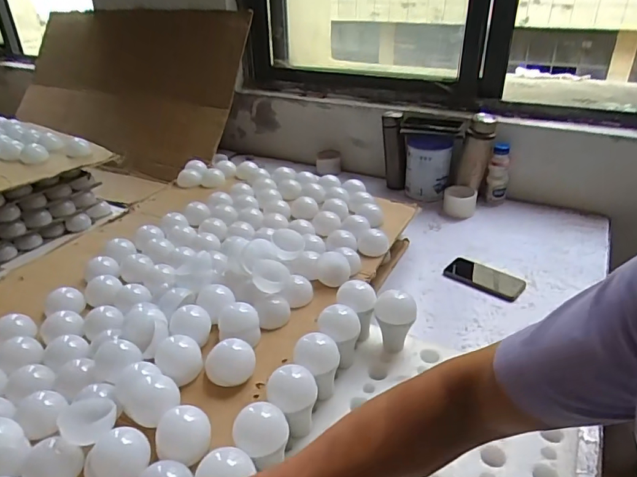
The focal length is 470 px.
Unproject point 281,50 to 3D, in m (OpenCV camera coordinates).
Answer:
(-0.134, -0.679, 1.713)

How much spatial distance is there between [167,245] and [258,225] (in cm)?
20.3

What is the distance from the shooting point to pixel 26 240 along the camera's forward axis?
4.116 ft

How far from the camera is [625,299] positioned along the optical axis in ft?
1.010

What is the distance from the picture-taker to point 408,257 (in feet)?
3.867

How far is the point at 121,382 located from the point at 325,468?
360 millimetres

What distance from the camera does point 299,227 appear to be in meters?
1.018

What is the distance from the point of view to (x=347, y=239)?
1.016 meters

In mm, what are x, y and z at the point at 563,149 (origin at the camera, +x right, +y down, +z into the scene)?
(697, -254, 1370)

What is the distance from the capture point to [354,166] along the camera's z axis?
5.307ft

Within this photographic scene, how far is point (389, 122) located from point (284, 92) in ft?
1.730

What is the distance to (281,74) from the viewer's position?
1782mm

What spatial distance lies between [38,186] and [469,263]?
3.686 ft

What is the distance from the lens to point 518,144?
137.8 cm

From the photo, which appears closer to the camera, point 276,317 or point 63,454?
point 63,454

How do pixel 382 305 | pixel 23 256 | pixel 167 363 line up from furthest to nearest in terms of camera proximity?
pixel 23 256, pixel 382 305, pixel 167 363

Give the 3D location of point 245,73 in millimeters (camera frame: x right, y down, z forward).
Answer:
(-269, -607, 1752)

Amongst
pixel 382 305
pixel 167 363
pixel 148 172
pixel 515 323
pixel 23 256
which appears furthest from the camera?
pixel 148 172

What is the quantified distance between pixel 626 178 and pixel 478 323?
0.799 metres

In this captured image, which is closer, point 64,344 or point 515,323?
point 64,344

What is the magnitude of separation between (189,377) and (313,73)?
1.303 m

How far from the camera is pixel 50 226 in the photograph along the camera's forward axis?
1292 mm

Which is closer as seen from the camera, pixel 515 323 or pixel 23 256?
pixel 515 323
